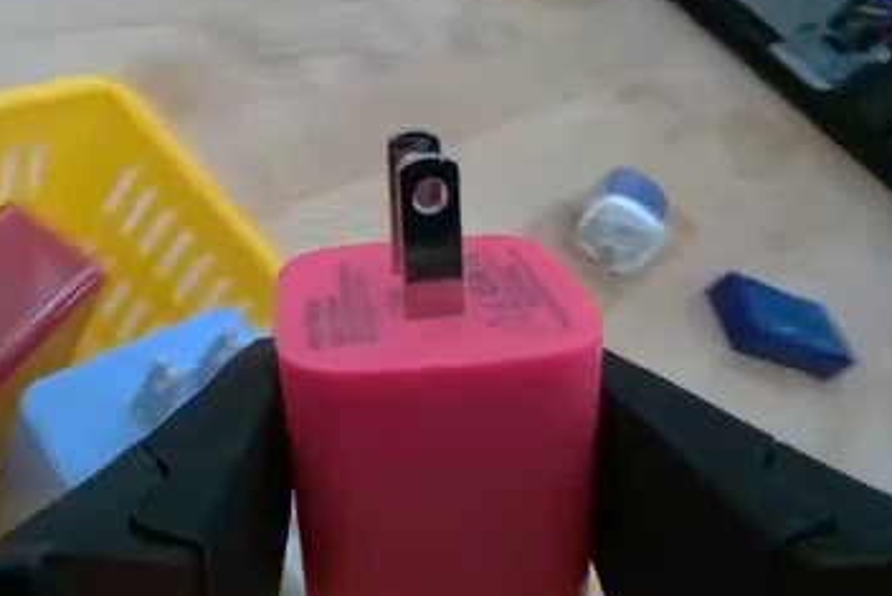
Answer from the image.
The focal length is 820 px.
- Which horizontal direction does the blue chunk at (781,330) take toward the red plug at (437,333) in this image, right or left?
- Left
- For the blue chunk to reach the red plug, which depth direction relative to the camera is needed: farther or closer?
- Closer
